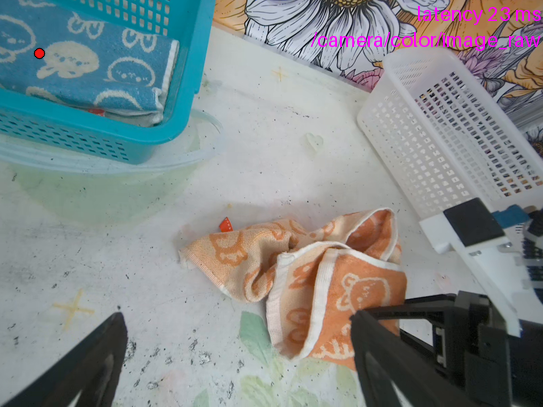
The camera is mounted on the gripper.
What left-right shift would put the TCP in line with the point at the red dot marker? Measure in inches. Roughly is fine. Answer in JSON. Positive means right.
{"right_in": -8}
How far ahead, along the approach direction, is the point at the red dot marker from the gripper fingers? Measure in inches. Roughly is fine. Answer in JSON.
{"value_in": 8}
